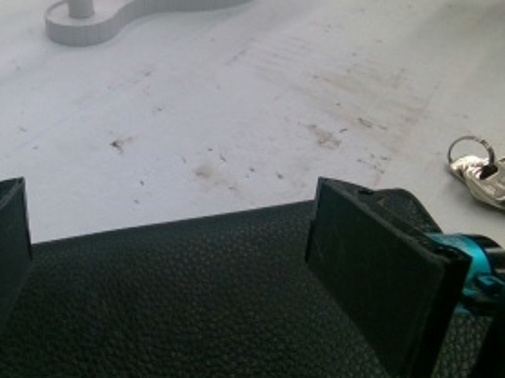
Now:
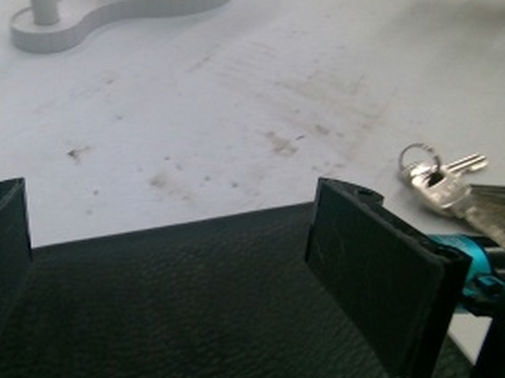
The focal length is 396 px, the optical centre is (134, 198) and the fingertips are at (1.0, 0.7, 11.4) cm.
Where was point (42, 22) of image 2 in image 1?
[77, 15]
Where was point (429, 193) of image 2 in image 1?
[482, 186]
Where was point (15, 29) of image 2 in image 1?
[50, 22]
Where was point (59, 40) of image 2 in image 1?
[94, 33]
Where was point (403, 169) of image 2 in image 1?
[452, 161]
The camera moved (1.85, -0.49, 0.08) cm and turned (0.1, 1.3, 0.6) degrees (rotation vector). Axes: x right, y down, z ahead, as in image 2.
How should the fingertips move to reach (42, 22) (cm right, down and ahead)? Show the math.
In image 1: (77, 15)
Lens distortion: small
Without the rotation = (77, 15) rotated by (-0.1, -1.3, -0.6) degrees = (66, 16)
Shift in x = 66 - 42 = 24 px
Pixels from centre = 66 - 134 = -68 px
Depth = (focal length * move right - pixels from centre * move ahead) / shift = (396 * 1.85 - (-68) * 0.08) / 24 = (732.6 - (-5.44)) / 24 = 738.04 / 24 = 30.8 cm
Right of the camera = (x - centre x) * depth / focal length = (42 - 134) * 30.8 / 396 = -7.2 cm
Down from the camera = (y - centre y) * depth / focal length = (22 - 198) * 30.8 / 396 = -13.7 cm
Offset = (right, down, depth) - fingertips = (-7.2, -13.7, 30.8) - (1.0, 0.7, 11.4) = (-8.2, -14.4, 19.4) cm
Would the fingertips close on that exact spot? no
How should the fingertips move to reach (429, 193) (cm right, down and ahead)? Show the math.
In image 1: (482, 186)
Lens distortion: small
Without the rotation = (482, 186) rotated by (-0.1, -1.3, -0.6) degrees = (466, 183)
Shift in x = 466 - 429 = 37 px
Pixels from centre = 466 - 134 = 332 px
Depth = (focal length * move right - pixels from centre * move ahead) / shift = (396 * 1.85 - 332 * 0.08) / 37 = (732.6 - 26.56) / 37 = 706.04 / 37 = 19.1 cm
Right of the camera ≈ 14.4 cm
Down from the camera ≈ -0.2 cm
Offset = (right, down, depth) - fingertips = (14.4, -0.2, 19.1) - (1.0, 0.7, 11.4) = (13.4, -0.9, 7.7) cm
Would the fingertips close on that exact spot? no
